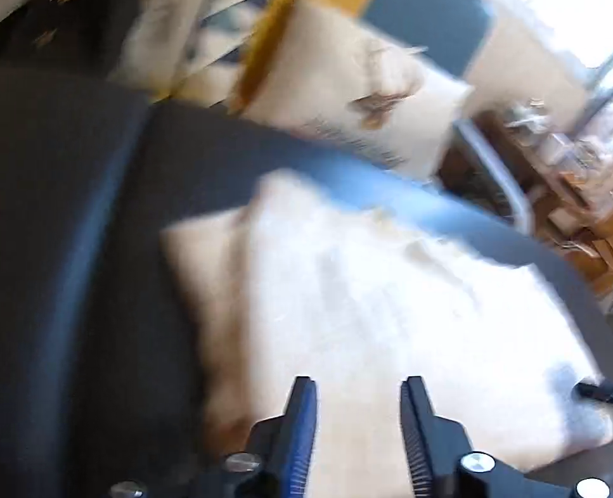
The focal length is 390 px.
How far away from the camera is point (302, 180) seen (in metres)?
0.389

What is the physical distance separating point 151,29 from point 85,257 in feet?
2.014

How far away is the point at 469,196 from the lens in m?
1.444

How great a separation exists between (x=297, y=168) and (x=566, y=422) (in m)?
0.369

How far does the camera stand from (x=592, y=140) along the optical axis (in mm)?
1276

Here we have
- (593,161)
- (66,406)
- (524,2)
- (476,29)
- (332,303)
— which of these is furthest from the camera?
(593,161)

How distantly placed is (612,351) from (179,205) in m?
0.707

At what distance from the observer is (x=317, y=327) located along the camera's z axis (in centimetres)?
21.7

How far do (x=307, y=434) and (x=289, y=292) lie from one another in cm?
13.9

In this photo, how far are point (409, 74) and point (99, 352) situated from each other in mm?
869

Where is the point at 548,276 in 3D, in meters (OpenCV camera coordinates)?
(0.401, 0.039, 0.555)

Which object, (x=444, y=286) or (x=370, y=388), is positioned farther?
(x=444, y=286)

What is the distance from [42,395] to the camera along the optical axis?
156 mm

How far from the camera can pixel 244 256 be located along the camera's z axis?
0.784 feet

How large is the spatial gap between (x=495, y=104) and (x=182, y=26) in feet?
4.015

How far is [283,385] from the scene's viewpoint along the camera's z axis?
0.588 feet

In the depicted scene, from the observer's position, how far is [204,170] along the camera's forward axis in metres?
0.331

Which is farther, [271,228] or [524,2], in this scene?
[524,2]

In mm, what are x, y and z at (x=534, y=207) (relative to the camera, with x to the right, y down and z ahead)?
(768, -158, 1154)

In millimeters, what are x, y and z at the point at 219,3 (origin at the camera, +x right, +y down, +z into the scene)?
(-182, -477, 632)

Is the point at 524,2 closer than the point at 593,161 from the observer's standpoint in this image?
Yes

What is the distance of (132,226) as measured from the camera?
256 millimetres

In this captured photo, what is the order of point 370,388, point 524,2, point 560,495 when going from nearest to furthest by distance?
point 560,495
point 370,388
point 524,2
